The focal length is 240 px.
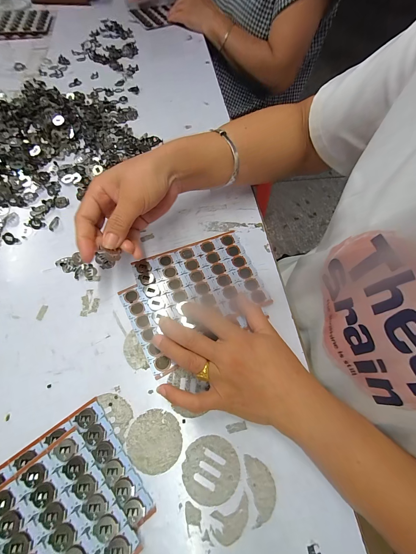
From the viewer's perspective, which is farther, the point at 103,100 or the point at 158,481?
the point at 103,100

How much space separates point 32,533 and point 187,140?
0.41 metres

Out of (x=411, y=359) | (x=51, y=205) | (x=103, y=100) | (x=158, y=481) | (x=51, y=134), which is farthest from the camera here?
(x=103, y=100)

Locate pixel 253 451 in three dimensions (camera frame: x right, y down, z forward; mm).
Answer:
(45, 174, 235)

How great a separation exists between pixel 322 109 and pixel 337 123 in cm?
3.5

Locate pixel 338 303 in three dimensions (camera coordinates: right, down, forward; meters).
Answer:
(0.125, 0.027, 0.239)

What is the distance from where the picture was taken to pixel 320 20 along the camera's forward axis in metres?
0.57

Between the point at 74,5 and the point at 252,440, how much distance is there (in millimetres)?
1093

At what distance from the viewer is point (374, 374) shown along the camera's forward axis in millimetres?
206

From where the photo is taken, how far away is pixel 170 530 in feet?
0.67

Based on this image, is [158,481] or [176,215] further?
[176,215]

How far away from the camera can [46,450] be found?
21.8 cm

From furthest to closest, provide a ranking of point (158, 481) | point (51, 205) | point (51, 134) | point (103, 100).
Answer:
point (103, 100), point (51, 134), point (51, 205), point (158, 481)

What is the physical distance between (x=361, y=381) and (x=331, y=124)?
0.28m

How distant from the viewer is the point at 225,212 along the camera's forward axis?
1.234 ft

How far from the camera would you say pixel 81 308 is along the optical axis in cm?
29.4

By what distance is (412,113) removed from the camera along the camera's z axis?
0.22m

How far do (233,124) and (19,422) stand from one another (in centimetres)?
41.6

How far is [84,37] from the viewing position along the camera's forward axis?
0.62m

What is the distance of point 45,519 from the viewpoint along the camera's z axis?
193mm

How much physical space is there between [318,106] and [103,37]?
2.072ft

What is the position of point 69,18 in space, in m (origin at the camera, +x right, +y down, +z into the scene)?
(-0.365, -0.675, 0.663)
